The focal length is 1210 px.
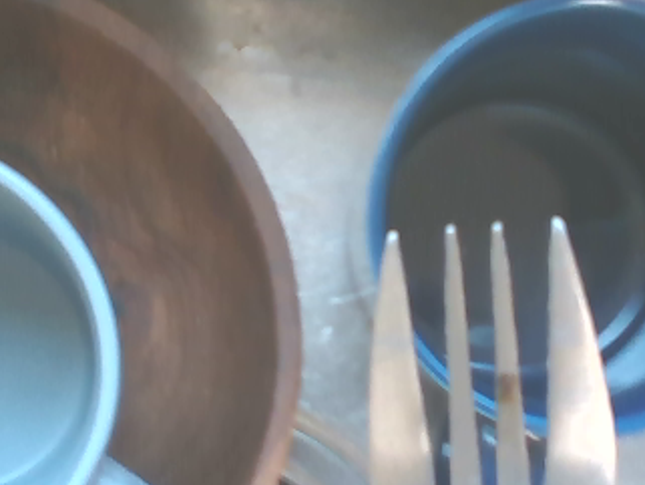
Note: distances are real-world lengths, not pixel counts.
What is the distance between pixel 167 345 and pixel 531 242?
4.34 inches

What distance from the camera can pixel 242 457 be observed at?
11.47 inches

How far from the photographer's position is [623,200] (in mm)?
358

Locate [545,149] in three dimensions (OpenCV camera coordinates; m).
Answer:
(0.064, -0.026, 0.360)

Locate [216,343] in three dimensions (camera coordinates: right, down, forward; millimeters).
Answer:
(-27, 26, 312)

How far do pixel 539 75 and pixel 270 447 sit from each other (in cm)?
13.3

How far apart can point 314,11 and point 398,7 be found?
0.025 meters

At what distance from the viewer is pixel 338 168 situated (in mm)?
364

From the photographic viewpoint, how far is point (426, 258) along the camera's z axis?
0.355 meters

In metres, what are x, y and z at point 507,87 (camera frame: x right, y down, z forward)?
(0.052, -0.043, 0.351)

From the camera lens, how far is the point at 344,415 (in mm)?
353

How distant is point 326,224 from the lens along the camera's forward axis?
36.2cm

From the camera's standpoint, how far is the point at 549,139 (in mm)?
360

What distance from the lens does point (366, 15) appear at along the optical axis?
37.0 centimetres

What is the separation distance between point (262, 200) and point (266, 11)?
100 millimetres

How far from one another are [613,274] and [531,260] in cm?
2.4

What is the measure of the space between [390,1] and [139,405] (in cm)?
14.3

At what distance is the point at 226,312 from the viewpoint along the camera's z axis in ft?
1.012
